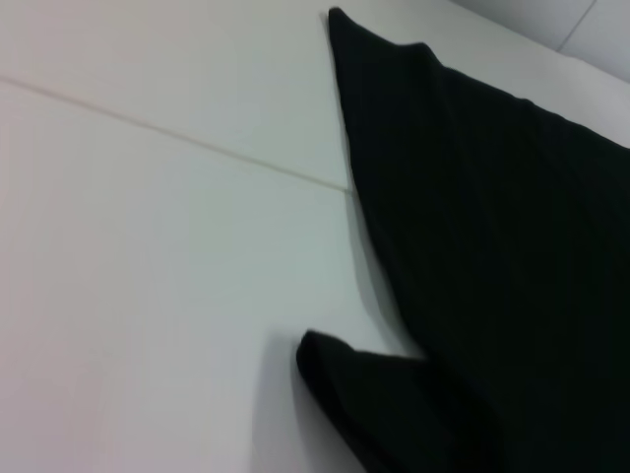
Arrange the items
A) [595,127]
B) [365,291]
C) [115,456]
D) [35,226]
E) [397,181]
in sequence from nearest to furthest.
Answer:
[115,456]
[35,226]
[365,291]
[397,181]
[595,127]

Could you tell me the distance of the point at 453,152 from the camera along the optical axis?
485 millimetres

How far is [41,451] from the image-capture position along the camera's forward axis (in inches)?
7.53

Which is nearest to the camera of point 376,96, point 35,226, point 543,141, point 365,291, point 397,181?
point 35,226

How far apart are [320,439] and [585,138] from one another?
56.1cm

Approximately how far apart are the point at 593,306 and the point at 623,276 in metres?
0.080

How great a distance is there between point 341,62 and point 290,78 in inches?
3.04

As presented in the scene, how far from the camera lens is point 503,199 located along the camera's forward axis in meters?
0.470

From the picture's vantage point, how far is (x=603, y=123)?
0.784 m

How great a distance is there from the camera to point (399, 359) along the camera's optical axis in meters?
0.292

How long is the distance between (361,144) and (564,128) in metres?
0.337

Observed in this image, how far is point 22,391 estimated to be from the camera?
0.663ft

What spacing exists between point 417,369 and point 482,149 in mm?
287

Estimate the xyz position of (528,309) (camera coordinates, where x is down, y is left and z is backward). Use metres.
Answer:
(0.042, -0.134, -0.368)

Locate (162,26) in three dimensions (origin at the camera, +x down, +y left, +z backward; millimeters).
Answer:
(-154, 104, -434)

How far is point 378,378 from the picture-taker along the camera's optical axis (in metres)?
0.277

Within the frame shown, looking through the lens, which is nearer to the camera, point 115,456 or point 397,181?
point 115,456

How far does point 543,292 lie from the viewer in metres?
0.393

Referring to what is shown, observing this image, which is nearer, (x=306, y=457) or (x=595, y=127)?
(x=306, y=457)

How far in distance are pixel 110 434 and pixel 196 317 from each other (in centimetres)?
6.4

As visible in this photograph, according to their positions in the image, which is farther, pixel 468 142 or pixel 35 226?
pixel 468 142

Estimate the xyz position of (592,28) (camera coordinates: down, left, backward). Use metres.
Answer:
(-0.344, -0.460, -0.982)

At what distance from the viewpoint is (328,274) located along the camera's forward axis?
0.316 meters
